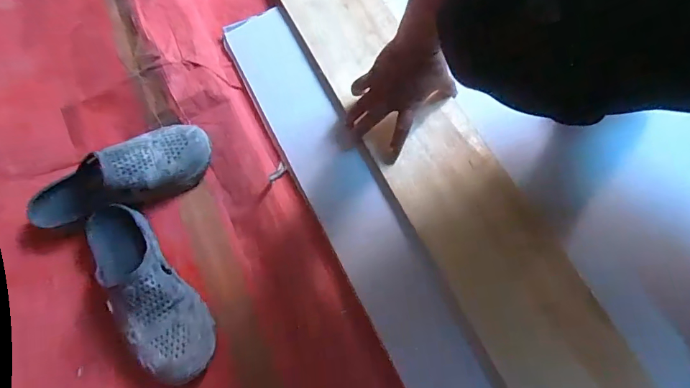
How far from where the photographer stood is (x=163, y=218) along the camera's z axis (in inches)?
23.27

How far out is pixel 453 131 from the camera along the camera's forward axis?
604 mm

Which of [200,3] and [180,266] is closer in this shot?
[180,266]

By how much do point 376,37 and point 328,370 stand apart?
51.6 cm

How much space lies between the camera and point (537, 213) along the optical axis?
0.594 meters

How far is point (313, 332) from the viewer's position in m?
0.583

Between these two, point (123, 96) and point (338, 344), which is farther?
point (123, 96)

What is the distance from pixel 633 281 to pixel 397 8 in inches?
21.32

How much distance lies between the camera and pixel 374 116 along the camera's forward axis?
0.592 m

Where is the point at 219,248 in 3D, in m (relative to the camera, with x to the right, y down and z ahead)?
(-0.173, 0.075, 0.571)

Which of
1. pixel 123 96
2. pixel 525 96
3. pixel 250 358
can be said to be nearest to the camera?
pixel 525 96

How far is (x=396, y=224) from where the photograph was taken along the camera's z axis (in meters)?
0.588

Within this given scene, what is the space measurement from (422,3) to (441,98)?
0.576ft

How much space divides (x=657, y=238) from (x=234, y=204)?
0.585 meters

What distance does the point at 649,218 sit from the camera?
57.3 centimetres

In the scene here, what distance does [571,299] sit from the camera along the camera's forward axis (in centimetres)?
55.1

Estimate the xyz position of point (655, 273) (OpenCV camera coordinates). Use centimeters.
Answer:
(41.3, 10.6, 55.1)

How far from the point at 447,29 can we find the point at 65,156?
619 millimetres

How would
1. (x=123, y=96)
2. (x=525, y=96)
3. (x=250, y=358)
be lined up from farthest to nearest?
1. (x=123, y=96)
2. (x=250, y=358)
3. (x=525, y=96)

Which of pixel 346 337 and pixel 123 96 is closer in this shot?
pixel 346 337

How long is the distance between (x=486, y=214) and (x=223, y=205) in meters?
0.377

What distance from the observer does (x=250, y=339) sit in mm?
555

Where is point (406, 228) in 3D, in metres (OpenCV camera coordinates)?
(0.088, 0.050, 0.589)
